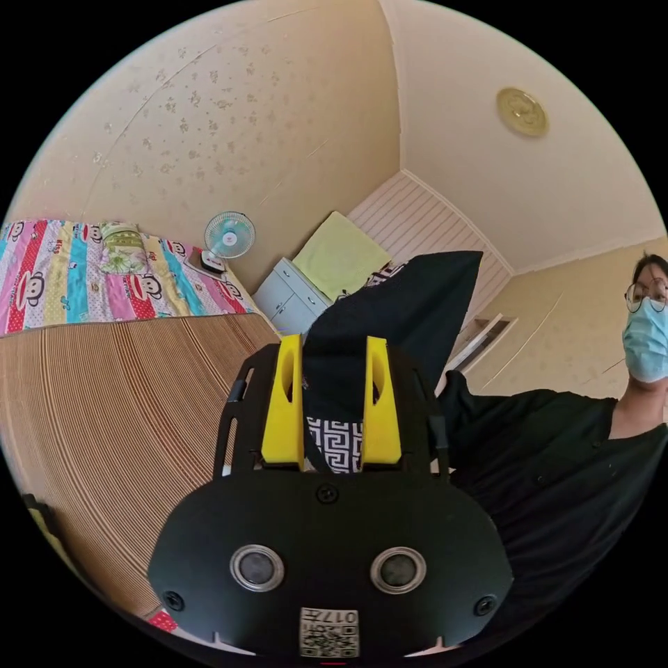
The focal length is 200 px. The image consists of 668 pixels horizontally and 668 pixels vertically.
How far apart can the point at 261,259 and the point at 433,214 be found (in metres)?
2.465

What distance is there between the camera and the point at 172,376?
54.7cm

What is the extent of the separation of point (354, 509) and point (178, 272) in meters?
1.387

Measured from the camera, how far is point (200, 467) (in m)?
0.416

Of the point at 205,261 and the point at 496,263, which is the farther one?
the point at 496,263

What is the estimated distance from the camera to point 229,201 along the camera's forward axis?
1142 millimetres

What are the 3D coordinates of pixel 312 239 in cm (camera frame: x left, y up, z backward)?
(32.0, 128.8, -228.3)

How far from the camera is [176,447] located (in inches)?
15.68

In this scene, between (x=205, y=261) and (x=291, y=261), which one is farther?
(x=291, y=261)

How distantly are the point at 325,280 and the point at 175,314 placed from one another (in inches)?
70.61

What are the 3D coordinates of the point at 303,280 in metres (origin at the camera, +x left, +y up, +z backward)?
(0.399, 0.704, -2.196)

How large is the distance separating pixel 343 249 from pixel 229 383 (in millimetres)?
2017

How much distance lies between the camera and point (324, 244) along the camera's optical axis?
7.412ft

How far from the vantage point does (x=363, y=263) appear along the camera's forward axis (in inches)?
86.14

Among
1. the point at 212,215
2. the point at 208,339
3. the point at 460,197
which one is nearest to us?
the point at 208,339

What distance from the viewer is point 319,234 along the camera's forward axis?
88.97 inches

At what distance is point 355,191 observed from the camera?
2145 millimetres

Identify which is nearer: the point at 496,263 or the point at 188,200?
the point at 188,200

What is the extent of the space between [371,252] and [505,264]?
2.164 metres

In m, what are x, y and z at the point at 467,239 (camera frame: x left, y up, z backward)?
(-1.898, 1.481, -2.279)

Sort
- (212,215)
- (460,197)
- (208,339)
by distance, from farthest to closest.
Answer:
1. (460,197)
2. (212,215)
3. (208,339)

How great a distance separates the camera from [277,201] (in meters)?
1.499

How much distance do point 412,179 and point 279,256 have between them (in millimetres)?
2376
